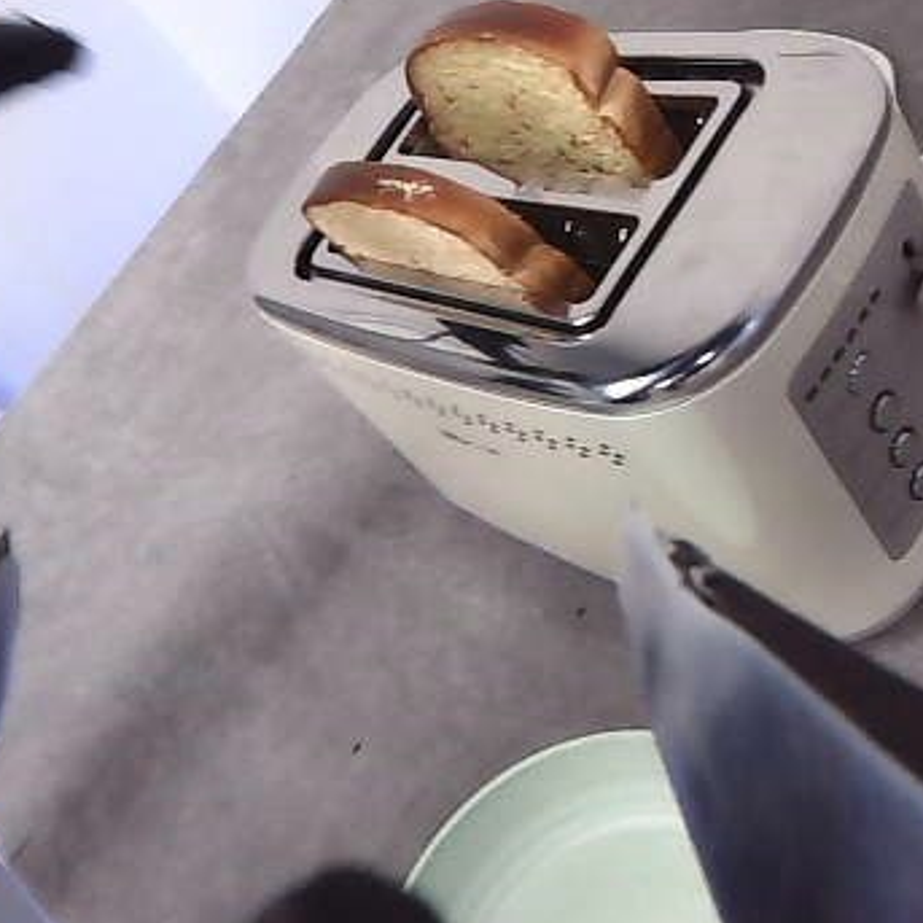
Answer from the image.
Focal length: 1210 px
The gap between the jaw tips and the bread at [518, 84] is about 33.2 cm.
The lateral correction needed for the crust at [388, 187] is to the right.
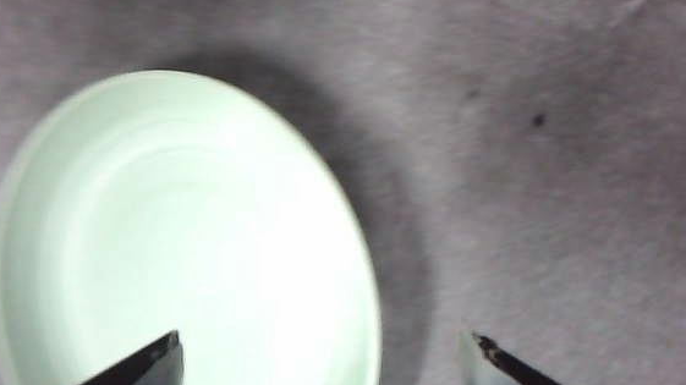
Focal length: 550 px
The gap between the jaw tips and the plate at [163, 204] is about 14.5 cm.
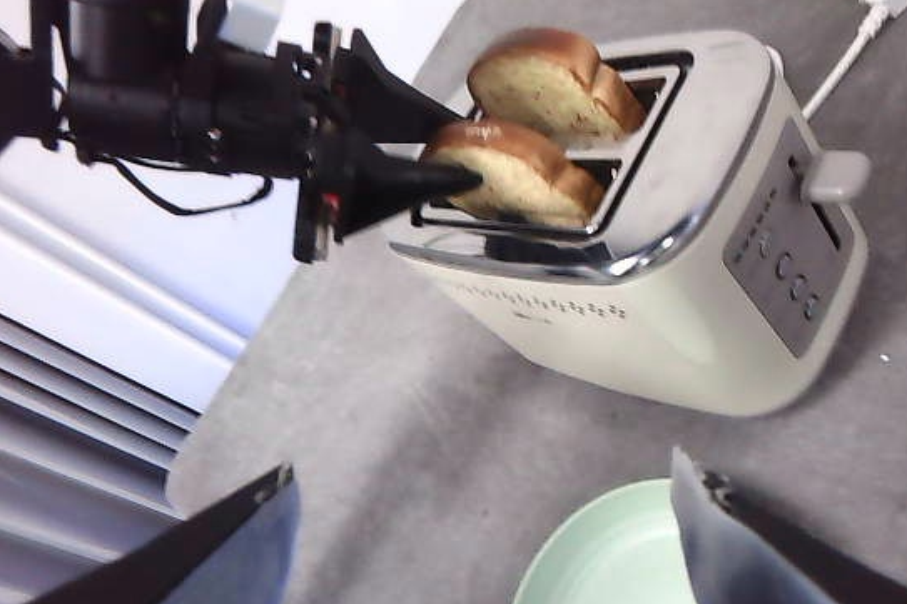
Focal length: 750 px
The gap between the jaw tips and the toaster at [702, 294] is about 25.0 cm.
